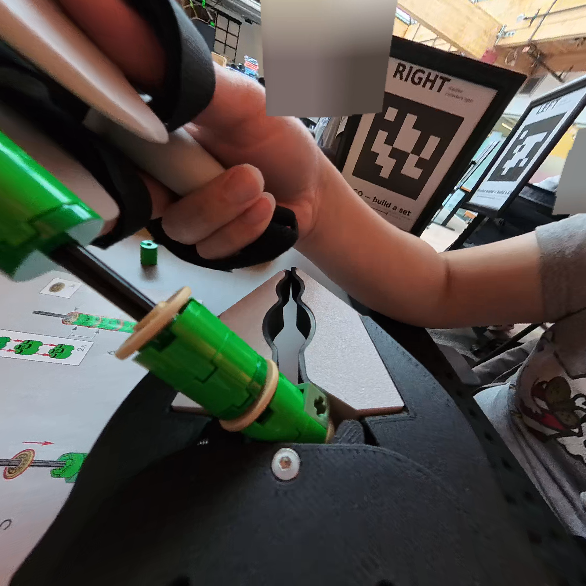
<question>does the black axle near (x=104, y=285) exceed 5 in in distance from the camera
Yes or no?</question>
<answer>No.</answer>
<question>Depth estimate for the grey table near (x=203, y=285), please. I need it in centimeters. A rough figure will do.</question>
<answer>Close to 27 cm.</answer>
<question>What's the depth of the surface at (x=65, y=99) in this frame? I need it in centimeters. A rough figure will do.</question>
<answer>Around 8 cm.</answer>
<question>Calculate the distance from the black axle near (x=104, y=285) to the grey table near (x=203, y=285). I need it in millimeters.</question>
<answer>Around 228 mm.</answer>
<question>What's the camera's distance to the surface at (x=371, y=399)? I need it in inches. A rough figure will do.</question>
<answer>Roughly 3 in from the viewpoint.</answer>
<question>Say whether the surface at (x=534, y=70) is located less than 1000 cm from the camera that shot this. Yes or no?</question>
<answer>Yes.</answer>
